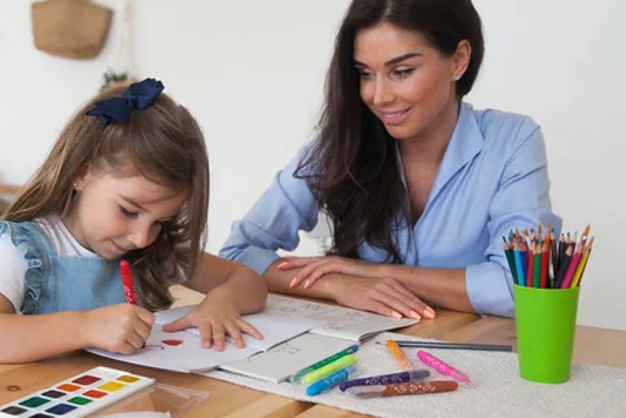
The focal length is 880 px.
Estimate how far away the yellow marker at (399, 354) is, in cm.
112.9
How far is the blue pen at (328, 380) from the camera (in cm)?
101.0
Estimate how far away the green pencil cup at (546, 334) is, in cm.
103.8
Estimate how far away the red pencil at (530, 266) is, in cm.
104.4
